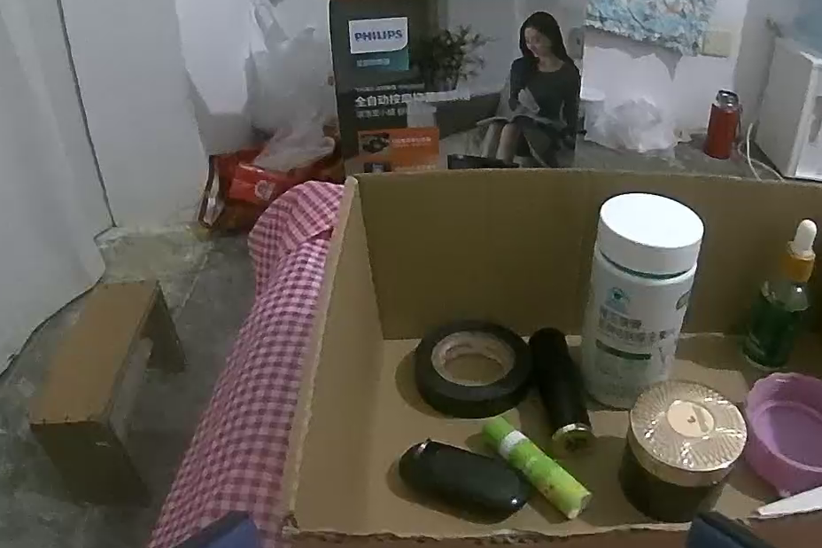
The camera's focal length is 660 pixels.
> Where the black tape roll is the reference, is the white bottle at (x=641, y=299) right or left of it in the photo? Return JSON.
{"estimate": "right"}
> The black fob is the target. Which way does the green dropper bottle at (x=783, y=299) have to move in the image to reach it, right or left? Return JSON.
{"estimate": "left"}
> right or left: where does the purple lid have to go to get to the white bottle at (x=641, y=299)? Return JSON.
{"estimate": "left"}
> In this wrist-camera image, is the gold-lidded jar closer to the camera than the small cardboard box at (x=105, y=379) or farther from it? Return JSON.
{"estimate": "closer"}
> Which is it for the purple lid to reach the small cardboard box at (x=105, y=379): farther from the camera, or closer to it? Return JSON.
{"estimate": "farther"}
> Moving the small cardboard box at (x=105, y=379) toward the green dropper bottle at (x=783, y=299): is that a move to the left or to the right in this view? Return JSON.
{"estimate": "right"}
